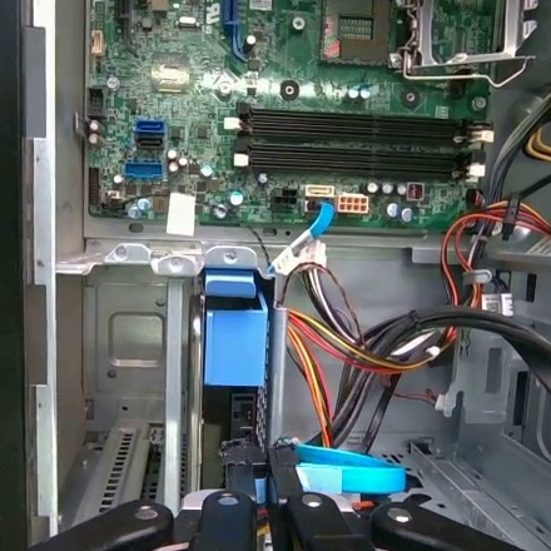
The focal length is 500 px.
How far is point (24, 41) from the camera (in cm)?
14.5
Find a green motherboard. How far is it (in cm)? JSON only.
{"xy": [251, 97], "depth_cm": 30.4}
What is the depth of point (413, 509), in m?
0.106
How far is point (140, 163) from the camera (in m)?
0.298
